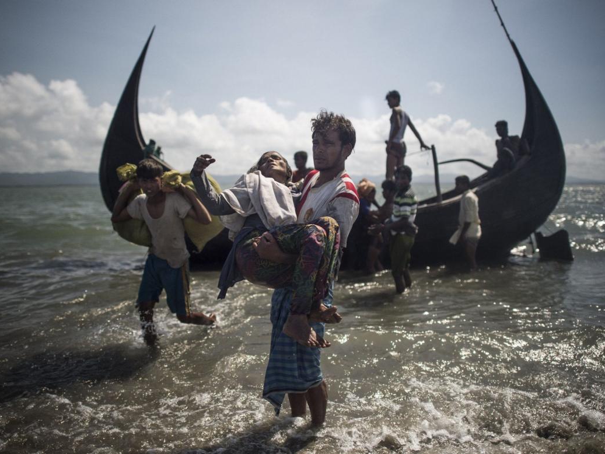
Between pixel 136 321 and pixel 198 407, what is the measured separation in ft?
7.79

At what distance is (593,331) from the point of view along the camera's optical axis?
428 centimetres

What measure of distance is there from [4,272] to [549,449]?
29.7ft

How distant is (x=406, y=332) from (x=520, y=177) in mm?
6258

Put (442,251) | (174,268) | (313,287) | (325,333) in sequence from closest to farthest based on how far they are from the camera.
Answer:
(313,287) < (174,268) < (325,333) < (442,251)

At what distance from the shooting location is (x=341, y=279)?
7.41 meters

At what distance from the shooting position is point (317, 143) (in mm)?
2201

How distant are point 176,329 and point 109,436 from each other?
2.08 metres

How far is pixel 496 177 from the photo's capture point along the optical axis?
891 centimetres

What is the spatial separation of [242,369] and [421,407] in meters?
1.54

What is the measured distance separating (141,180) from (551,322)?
4.77 metres

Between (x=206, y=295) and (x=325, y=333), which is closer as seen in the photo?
(x=325, y=333)

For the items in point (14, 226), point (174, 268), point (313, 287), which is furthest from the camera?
point (14, 226)

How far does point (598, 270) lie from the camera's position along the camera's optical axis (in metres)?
8.07

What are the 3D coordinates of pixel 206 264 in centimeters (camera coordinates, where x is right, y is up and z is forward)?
(-211, -83, 866)

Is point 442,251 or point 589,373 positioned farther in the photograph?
point 442,251

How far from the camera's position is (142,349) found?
400 cm

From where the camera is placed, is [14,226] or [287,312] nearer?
[287,312]

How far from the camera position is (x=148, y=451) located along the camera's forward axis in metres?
2.39

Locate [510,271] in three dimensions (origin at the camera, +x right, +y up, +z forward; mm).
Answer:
(4176, -899, 7997)

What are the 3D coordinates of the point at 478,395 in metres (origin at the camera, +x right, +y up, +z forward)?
(1.34, -1.29, 3.03)

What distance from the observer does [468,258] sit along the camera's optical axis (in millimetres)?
8080

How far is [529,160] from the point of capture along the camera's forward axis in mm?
9075
